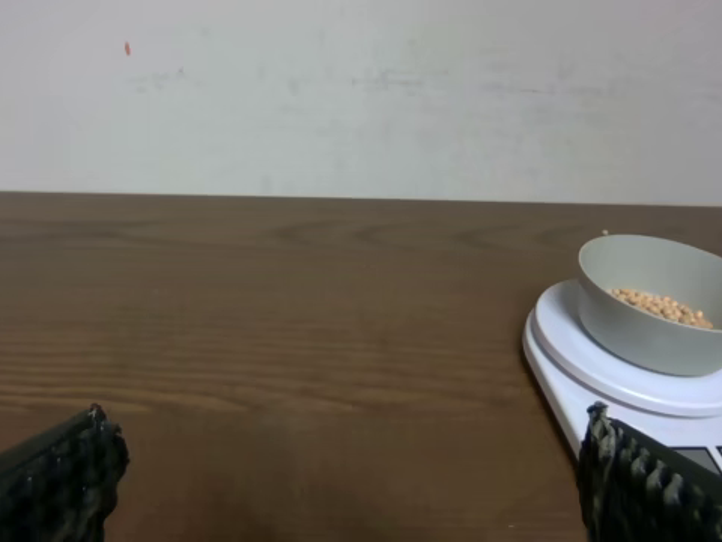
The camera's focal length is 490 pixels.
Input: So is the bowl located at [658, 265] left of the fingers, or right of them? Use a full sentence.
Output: In this image, the bowl located at [658, 265] sits on the gripper's right.
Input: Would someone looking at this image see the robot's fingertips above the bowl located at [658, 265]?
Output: No.
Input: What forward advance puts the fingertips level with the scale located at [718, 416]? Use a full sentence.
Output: The approach depth from the fingertips to the scale located at [718, 416] is about 15.8cm.
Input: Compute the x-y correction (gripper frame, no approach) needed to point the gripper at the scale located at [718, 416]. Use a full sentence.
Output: The alignment correction needed for the scale located at [718, 416] in the tool frame is 22.4cm right and 13.8cm down.
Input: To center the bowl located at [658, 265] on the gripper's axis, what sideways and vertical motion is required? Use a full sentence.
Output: Aligning the claw with the bowl located at [658, 265] in the gripper's own frame takes 22.7cm right and 8.4cm down.
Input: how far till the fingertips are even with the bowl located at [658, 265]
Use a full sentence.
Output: Depth-wise, along the approach, the bowl located at [658, 265] lies in front of the fingers by 25.9cm.
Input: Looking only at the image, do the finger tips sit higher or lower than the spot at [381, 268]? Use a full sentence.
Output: In the image, the finger tips appear lower than the spot at [381, 268].
